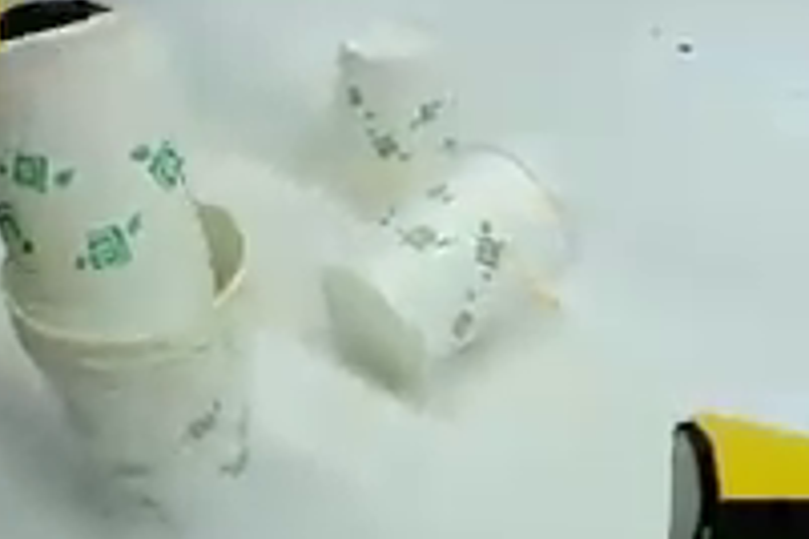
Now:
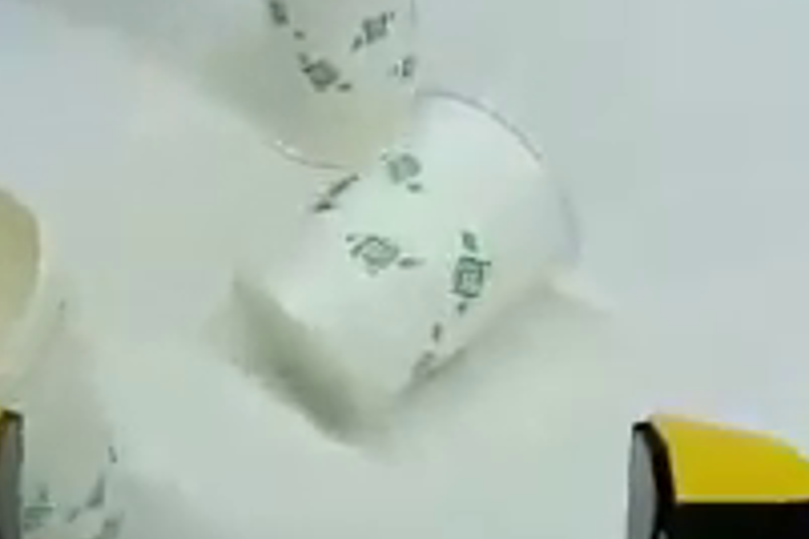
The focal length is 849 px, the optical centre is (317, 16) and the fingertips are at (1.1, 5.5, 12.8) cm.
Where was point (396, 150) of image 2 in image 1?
[435, 183]
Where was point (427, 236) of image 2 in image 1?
[456, 225]
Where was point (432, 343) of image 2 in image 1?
[468, 305]
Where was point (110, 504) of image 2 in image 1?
[223, 440]
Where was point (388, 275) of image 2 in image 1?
[430, 251]
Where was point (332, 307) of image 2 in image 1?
[402, 279]
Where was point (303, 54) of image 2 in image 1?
[372, 130]
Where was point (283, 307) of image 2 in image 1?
[366, 281]
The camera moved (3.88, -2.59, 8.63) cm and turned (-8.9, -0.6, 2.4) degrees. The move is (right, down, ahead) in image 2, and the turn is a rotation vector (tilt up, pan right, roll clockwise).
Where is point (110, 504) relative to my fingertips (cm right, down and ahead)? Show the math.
Match in image 1: (223, 440)
Lens distortion: too large to triangulate
Estimated depth ~ 18.9 cm
Right of the camera ~ -5.4 cm
Down from the camera ~ 12.7 cm
Offset = (right, down, depth) - fingertips = (-5.4, 12.7, 18.9) - (1.1, 5.5, 12.8) = (-6.5, 7.2, 6.1) cm
Is that point where the fingertips would close? no
